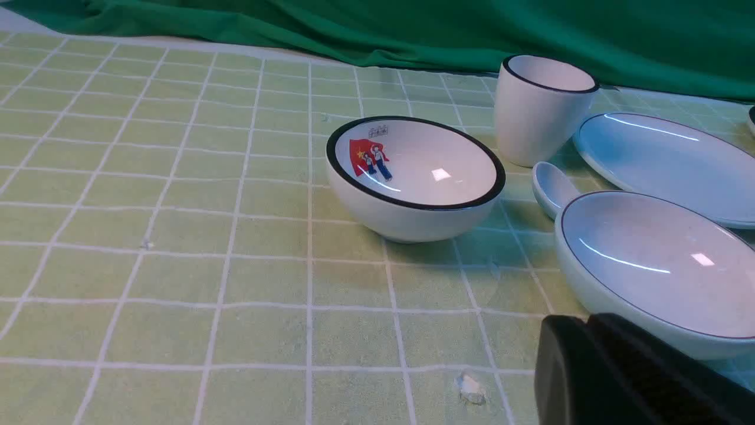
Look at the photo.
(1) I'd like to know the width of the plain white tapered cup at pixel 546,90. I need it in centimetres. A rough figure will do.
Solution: roughly 7 cm
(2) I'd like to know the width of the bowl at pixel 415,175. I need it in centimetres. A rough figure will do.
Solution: roughly 11 cm
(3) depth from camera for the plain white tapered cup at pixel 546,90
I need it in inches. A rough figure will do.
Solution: roughly 16 in
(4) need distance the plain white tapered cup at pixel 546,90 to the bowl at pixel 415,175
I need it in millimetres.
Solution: roughly 119 mm
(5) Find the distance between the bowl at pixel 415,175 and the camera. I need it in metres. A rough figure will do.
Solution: roughly 0.39 m
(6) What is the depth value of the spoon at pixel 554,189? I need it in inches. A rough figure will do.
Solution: roughly 16 in
